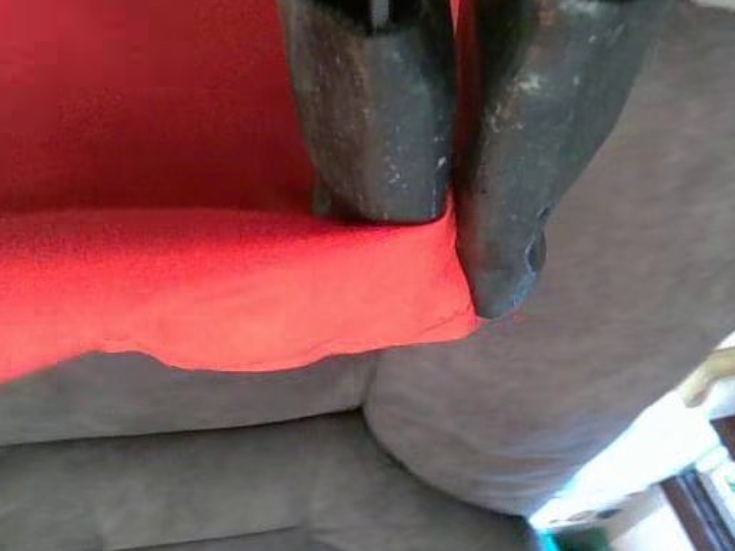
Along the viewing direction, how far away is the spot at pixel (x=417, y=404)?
Its depth is about 61.2 centimeters.
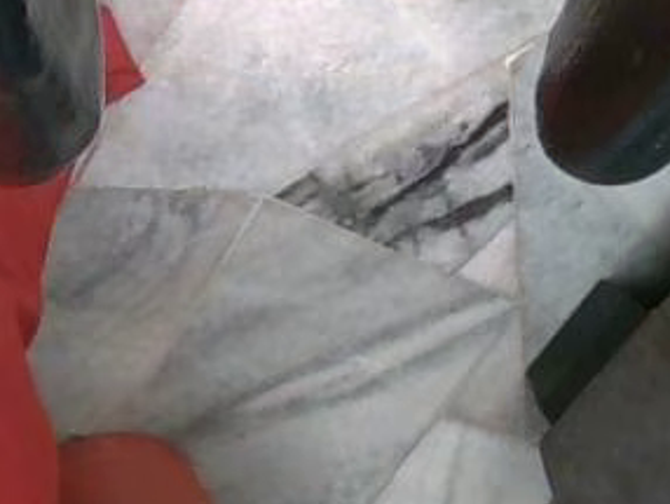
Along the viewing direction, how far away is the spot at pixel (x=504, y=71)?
Its depth is about 74.9 centimeters.
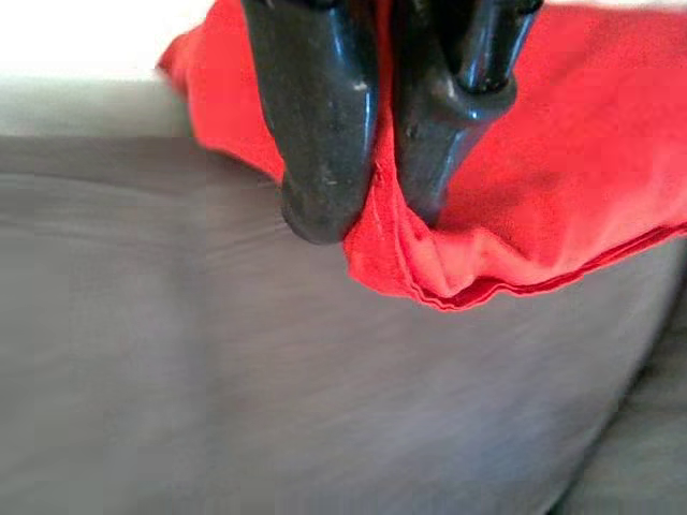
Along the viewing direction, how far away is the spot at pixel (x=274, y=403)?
Its depth is about 29.8 centimeters.
